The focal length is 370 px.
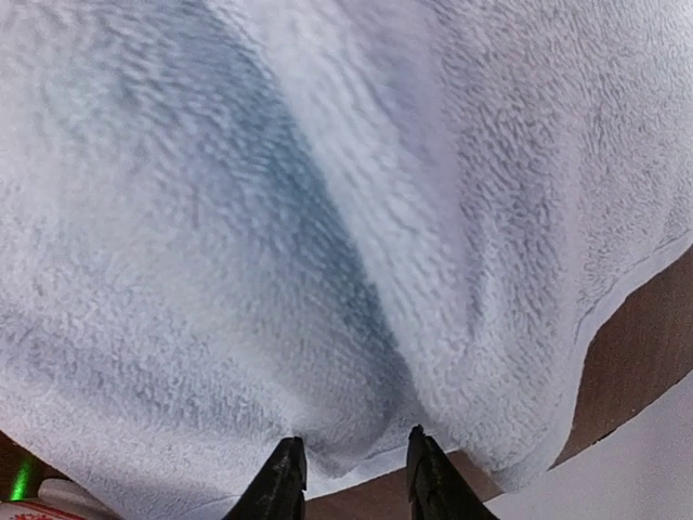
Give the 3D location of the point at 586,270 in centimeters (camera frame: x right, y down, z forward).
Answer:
(6.2, 0.3, 8.4)

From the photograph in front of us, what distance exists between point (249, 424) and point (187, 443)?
0.024m

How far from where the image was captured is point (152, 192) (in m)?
0.057

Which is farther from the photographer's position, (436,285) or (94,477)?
(94,477)

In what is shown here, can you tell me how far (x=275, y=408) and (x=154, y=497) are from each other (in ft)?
0.274

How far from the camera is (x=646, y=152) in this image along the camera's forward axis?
6.8 cm

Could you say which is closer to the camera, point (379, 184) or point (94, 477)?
point (379, 184)

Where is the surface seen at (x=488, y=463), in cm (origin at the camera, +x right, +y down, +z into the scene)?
(5.2, 7.7, 11.7)

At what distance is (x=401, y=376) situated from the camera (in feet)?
0.295

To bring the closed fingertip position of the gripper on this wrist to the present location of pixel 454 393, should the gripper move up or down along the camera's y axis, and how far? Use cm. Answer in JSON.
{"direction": "up", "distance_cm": 1.9}

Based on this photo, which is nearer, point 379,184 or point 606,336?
point 379,184

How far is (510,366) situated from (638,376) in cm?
11.3

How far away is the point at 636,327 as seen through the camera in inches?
4.29

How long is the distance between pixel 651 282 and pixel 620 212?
43 mm

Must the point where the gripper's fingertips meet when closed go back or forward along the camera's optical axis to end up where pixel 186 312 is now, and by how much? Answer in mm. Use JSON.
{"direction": "back", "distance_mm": 22}

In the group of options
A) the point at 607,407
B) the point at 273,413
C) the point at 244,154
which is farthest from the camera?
the point at 607,407

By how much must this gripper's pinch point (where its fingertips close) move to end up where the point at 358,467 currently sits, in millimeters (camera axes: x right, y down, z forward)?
(1, 17, 19)

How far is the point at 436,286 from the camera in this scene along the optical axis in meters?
0.072

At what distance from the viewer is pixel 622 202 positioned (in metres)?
0.075

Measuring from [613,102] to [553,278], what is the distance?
44 mm

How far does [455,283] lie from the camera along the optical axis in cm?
7.3

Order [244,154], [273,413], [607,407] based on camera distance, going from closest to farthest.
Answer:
[244,154] → [273,413] → [607,407]

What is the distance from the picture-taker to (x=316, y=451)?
0.100 m

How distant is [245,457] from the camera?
98 mm

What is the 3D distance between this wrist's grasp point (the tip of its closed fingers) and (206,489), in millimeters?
64

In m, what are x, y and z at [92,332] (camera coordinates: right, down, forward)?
(-0.059, 0.017, 0.068)
